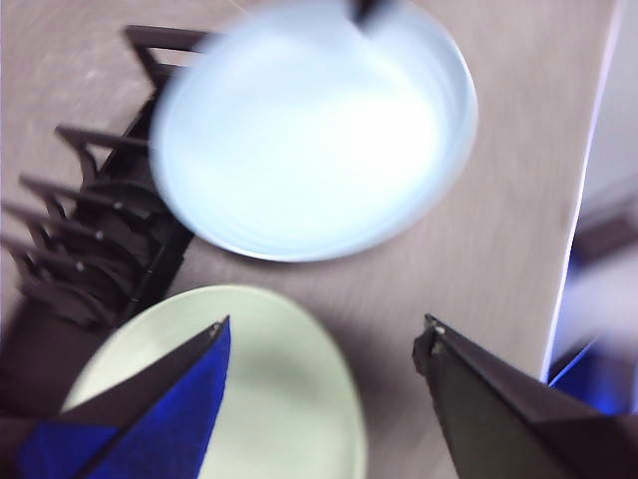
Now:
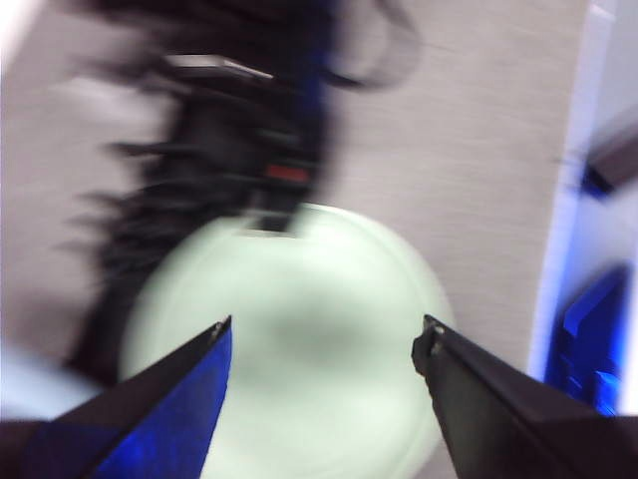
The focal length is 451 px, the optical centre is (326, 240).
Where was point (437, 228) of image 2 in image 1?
[434, 269]
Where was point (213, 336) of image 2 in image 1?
on the gripper
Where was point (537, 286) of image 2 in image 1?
[545, 349]
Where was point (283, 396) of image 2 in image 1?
[231, 449]
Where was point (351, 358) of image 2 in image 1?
[319, 411]
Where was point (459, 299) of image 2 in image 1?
hidden
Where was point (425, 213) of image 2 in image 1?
[422, 251]
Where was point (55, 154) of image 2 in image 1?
[19, 143]
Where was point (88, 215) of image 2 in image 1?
[41, 211]
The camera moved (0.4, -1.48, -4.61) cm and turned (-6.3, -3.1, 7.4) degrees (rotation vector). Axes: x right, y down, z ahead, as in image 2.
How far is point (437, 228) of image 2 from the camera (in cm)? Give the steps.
Same point in image 1: (434, 269)
Lens distortion: small
Corrected for the turn = (434, 269) rotated by (6.3, 3.1, -7.4) degrees = (460, 204)
Disparity in y = 204 − 228 = -24 px
Pixels from centre = 204 − 240 = -36 px
Depth = (focal length × move down − pixels from centre × move ahead) / disparity = (451 × (-1.48) − (-36) × (-4.61)) / (-24) = (-667.48 − 165.96) / (-24) = -833.44 / (-24) = 34.7 cm
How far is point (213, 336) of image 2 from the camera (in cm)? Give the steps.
Same point in image 1: it moves with the camera, so can't triangulate
Depth ≈ 11.4 cm
